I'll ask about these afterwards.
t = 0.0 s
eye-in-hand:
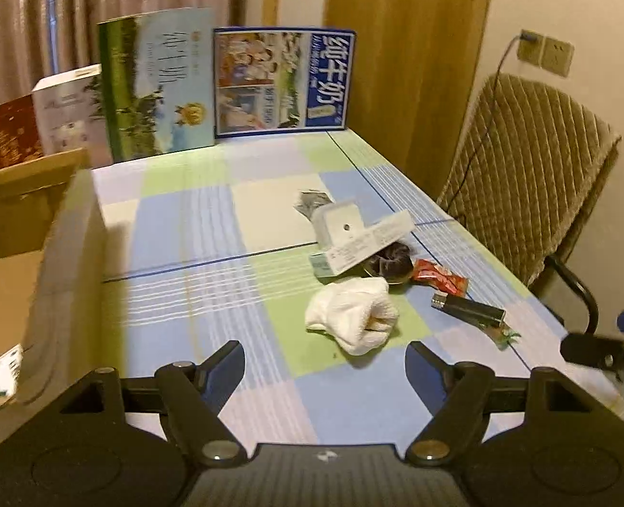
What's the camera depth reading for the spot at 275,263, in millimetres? 415 millimetres from the camera.
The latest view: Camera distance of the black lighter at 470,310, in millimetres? About 347 millimetres.
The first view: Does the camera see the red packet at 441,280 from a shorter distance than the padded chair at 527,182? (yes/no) yes
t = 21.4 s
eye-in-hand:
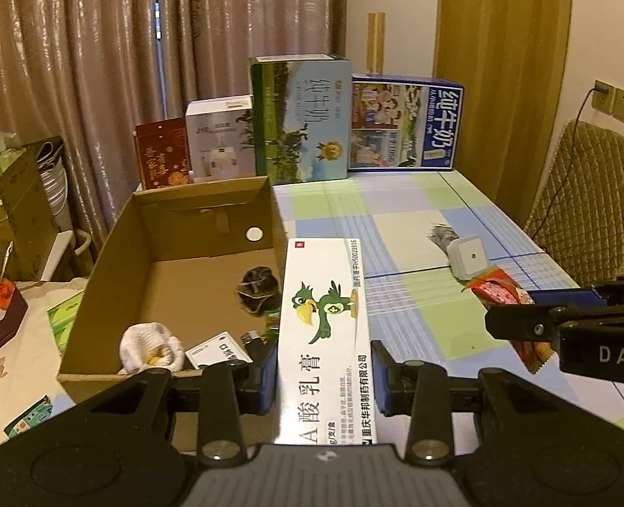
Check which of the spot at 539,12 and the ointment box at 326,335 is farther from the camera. It would be the spot at 539,12.
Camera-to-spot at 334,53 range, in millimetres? Its depth is about 1481 millimetres.
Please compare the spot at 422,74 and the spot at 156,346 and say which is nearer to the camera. Pretty sure it's the spot at 156,346.
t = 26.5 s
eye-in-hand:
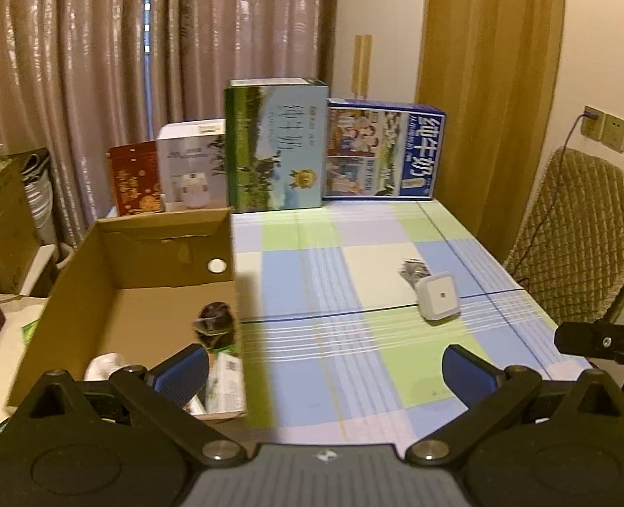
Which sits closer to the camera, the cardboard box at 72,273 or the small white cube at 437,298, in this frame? Going with the cardboard box.
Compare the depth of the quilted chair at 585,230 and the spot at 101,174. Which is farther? It would be the spot at 101,174.
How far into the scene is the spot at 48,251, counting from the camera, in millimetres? Its depth is about 1225 millimetres.
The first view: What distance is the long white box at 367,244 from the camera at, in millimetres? Maybe 380 millimetres.
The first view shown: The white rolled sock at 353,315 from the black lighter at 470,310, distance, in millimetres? Roughly 139 millimetres in a straight line.
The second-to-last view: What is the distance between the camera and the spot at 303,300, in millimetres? Approximately 160 millimetres.
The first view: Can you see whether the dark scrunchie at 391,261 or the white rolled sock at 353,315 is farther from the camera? Looks like the dark scrunchie.
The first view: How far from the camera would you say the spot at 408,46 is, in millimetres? About 787 millimetres from the camera.
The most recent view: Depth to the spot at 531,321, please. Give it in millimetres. I'd say 497 millimetres.
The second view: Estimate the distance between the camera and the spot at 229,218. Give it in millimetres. The spot at 229,218 sits about 535 millimetres away.
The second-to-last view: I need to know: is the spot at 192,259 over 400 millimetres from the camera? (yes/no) yes
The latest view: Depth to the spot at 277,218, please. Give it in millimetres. Roughly 750 millimetres from the viewpoint.
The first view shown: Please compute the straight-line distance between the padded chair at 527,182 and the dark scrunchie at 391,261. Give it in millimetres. They're about 619 millimetres apart.
